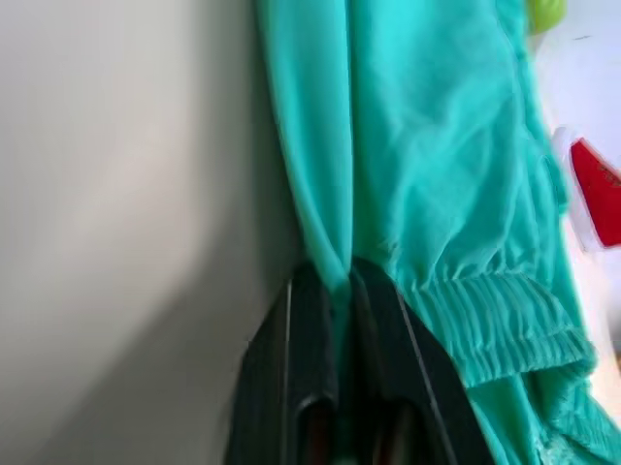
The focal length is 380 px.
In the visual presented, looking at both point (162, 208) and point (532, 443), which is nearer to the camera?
point (162, 208)

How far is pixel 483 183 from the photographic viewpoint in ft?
0.43

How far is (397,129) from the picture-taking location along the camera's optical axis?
0.347 ft

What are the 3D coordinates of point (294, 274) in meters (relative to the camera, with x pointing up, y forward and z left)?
(-0.009, 0.075, 0.003)

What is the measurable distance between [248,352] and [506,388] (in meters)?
0.09

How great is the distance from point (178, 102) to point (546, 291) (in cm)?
13.1

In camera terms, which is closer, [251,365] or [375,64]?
[251,365]

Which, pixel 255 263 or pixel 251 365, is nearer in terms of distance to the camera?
pixel 251 365

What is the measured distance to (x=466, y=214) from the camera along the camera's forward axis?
12.0 centimetres

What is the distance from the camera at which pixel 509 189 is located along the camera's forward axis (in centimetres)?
13.2

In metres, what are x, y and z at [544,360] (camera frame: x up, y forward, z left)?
(-0.041, 0.117, -0.072)

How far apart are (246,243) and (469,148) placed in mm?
85

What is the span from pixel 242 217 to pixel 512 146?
0.11 m

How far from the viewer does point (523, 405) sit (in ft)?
0.38

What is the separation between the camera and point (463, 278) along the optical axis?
112 millimetres

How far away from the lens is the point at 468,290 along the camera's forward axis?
0.11 m

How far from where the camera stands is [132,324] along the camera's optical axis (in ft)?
0.24

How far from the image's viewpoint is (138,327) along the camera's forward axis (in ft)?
0.24

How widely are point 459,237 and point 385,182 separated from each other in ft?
0.11

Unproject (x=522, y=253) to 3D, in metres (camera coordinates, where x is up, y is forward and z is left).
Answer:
(-0.009, 0.136, -0.076)

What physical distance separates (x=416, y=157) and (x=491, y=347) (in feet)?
0.19
